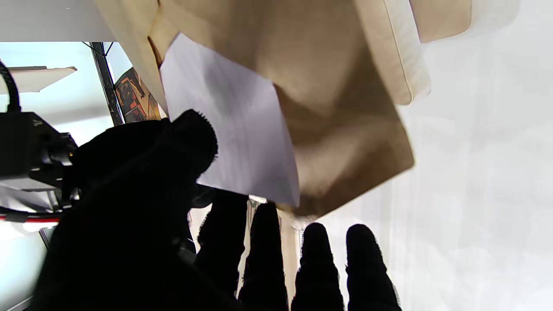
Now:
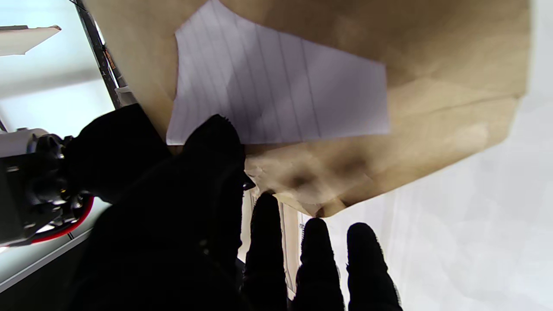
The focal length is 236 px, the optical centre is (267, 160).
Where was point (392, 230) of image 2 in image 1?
[390, 260]
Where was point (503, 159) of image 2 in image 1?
[489, 184]
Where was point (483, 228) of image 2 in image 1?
[479, 255]
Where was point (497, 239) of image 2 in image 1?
[495, 266]
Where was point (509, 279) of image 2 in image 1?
[513, 310]
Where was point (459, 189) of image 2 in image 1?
[451, 215]
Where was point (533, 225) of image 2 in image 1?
[528, 251]
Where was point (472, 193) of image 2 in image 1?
[464, 219]
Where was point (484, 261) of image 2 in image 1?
[485, 290]
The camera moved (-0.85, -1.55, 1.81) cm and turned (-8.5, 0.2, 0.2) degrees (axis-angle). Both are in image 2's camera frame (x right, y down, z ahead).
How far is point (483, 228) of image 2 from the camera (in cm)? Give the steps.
Match in image 1: (479, 255)
Lens distortion: small
Corrected for the turn = (479, 255) rotated by (8.5, -0.2, -0.2) degrees = (468, 215)
Parallax in x = 468 - 483 = -15 px
Pixels from centre = 468 - 267 = 201 px
Depth = (focal length * move right - pixels from centre * move ahead) / parallax = (236 * (-0.85) - 201 * 1.81) / (-15) = (-200.6 - 363.81) / (-15) = -564.41 / (-15) = 37.6 cm
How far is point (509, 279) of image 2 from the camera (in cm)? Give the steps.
Match in image 1: (513, 310)
Lens distortion: too large to triangulate
Estimated depth: about 37.8 cm
